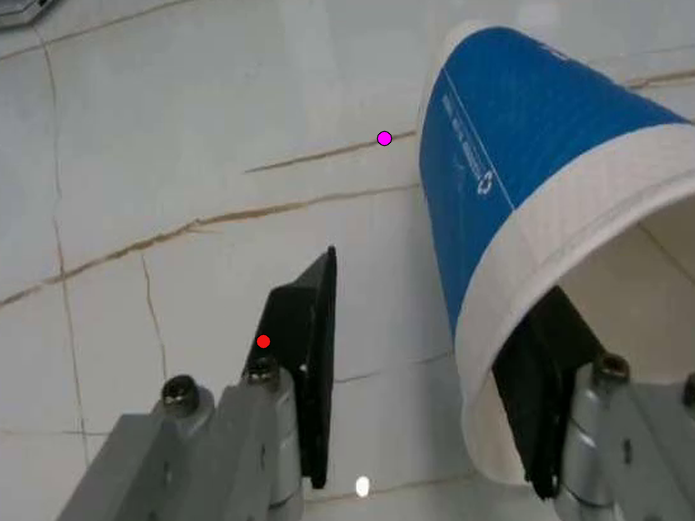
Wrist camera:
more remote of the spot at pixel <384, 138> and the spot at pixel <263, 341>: spot at pixel <384, 138>
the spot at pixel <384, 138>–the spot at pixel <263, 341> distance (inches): 6
